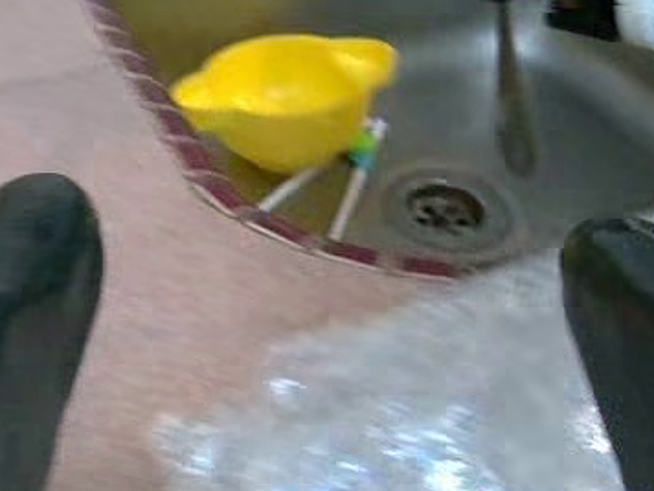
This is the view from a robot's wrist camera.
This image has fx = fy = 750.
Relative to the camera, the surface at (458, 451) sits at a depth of 5 inches.
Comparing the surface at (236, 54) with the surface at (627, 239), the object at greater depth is the surface at (236, 54).
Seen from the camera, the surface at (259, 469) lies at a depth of 5 inches.
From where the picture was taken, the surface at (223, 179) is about 9 inches away.
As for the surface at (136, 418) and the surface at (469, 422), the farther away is the surface at (136, 418).
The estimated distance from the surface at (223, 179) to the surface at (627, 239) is 6 inches.
